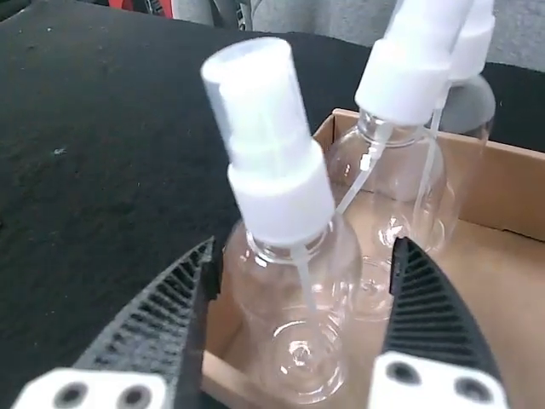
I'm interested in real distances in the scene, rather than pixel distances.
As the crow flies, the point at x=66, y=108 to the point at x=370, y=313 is 331 mm.
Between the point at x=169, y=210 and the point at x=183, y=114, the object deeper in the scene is the point at x=183, y=114.
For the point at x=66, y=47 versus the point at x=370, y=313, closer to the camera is the point at x=370, y=313.
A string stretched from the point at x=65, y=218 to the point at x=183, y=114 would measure 133 mm.
